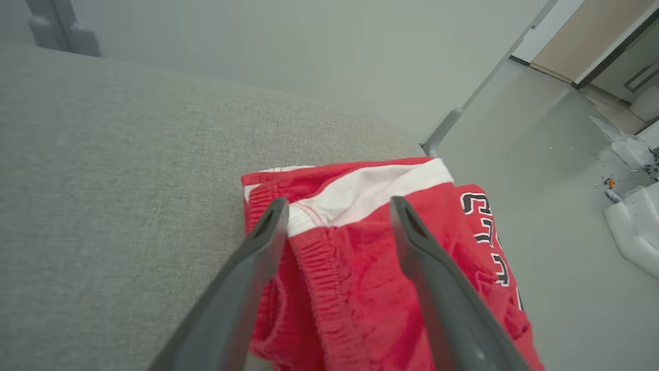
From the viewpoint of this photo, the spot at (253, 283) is 7 cm away.
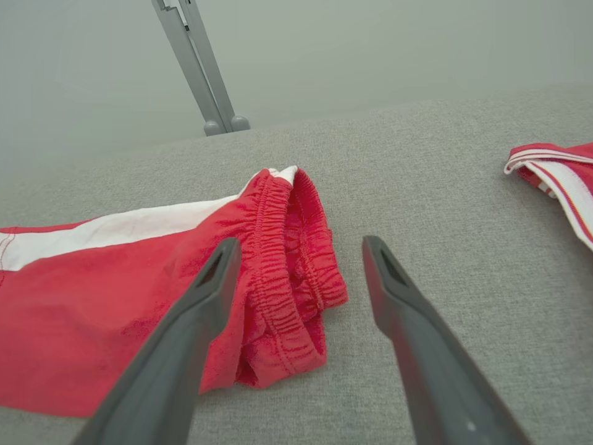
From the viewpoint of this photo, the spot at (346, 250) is 22 cm away.
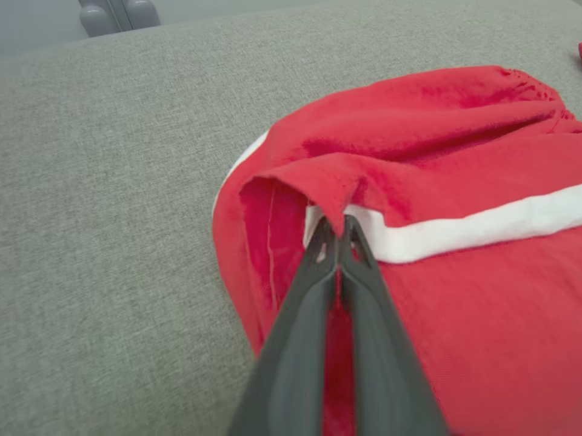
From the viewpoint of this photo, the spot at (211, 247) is 14 cm away.
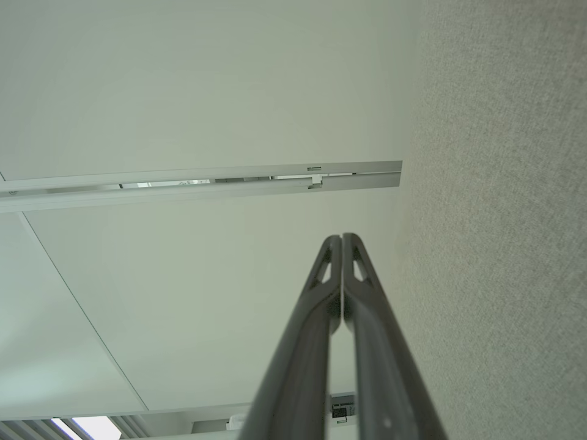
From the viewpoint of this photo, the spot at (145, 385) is 128 cm away.
